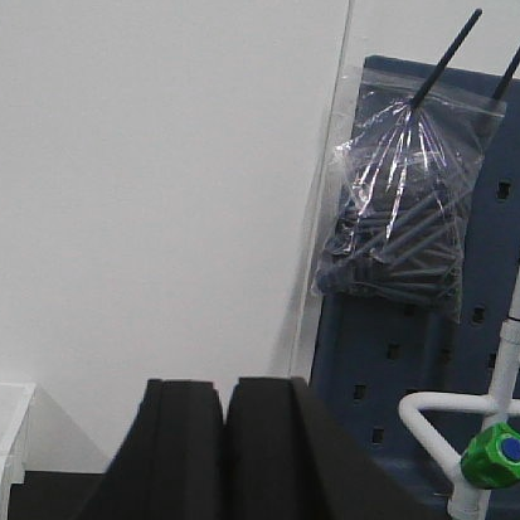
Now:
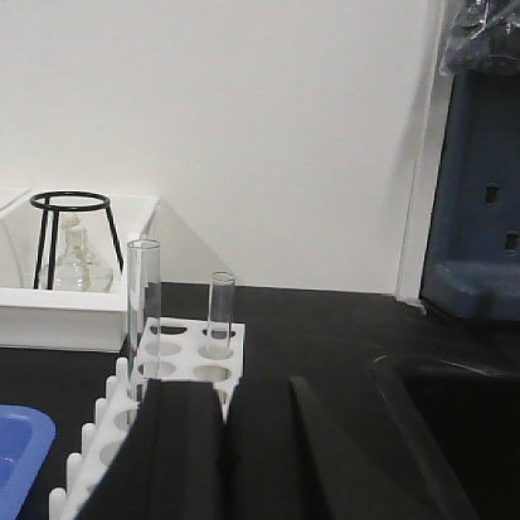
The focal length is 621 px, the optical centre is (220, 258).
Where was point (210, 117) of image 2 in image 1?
[94, 308]
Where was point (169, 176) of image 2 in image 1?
[48, 363]
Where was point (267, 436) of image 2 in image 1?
on the gripper
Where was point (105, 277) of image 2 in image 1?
out of view
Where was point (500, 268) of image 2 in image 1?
hidden
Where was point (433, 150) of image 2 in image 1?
[307, 348]
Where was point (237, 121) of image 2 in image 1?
[121, 312]
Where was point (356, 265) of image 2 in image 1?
hidden
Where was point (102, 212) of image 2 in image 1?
out of view
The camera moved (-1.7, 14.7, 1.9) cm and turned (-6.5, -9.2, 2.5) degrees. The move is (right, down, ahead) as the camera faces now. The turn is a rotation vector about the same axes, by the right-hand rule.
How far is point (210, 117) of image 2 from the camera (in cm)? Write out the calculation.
Match in image 1: (94, 308)
Lens distortion: small
With the camera's turn undone = (94, 308) rotated by (6.5, 9.2, -2.5) degrees = (196, 240)
Parallax in y = 240 - 117 = 123 px
Pixels from centre = 240 - 258 = -18 px
Depth = (focal length * move down - pixels from centre * move ahead) / parallax = (621 * 14.7 - (-18) * 1.9) / 123 = (9128.7 - (-34.2)) / 123 = 9162.9 / 123 = 74.5 cm
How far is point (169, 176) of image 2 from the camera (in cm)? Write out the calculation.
Match in image 1: (48, 363)
Lens distortion: small
With the camera's turn undone = (48, 363) rotated by (6.5, 9.2, -2.5) degrees = (156, 294)
Parallax in y = 294 - 176 = 118 px
Pixels from centre = 294 - 258 = 36 px
Depth = (focal length * move down - pixels from centre * move ahead) / parallax = (621 * 14.7 - 36 * 1.9) / 118 = (9128.7 - 68.4) / 118 = 9060.3 / 118 = 76.8 cm
